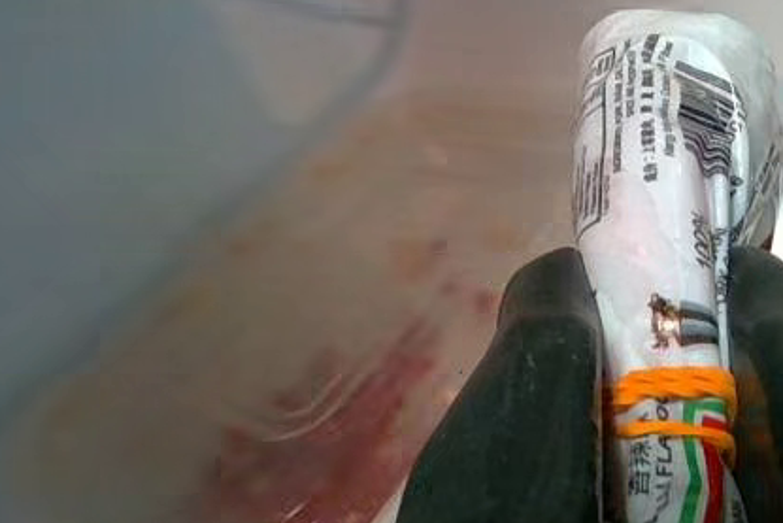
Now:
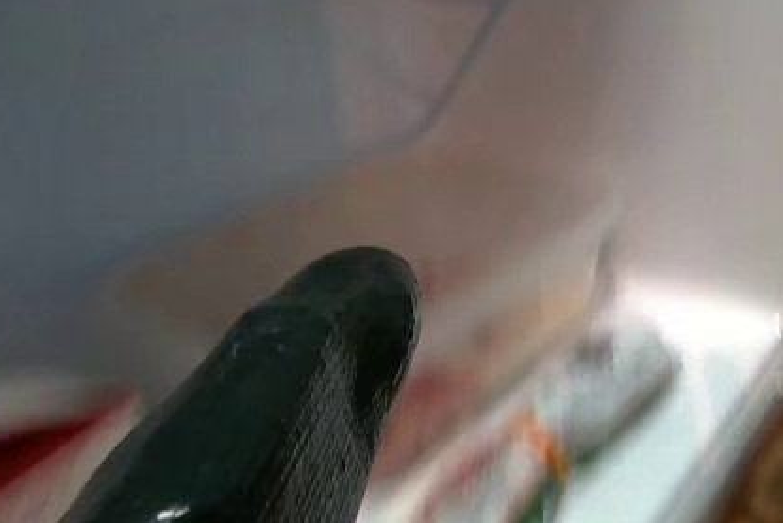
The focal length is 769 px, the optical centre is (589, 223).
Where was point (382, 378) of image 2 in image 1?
on the gripper
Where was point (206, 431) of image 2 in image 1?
on the gripper
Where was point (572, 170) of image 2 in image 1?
hidden
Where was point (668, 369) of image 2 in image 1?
out of view
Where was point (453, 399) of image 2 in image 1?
hidden
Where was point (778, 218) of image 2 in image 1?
out of view
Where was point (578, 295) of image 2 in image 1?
hidden
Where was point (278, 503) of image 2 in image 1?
on the gripper
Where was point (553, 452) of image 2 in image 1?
out of view
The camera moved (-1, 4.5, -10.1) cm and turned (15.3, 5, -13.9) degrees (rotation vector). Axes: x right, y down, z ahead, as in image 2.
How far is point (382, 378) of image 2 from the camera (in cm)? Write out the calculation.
Match in image 1: it moves with the camera, so can't triangulate
Depth by eye ≈ 8.7 cm
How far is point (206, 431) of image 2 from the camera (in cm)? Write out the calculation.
Match in image 1: it moves with the camera, so can't triangulate
Depth by eye ≈ 6.0 cm
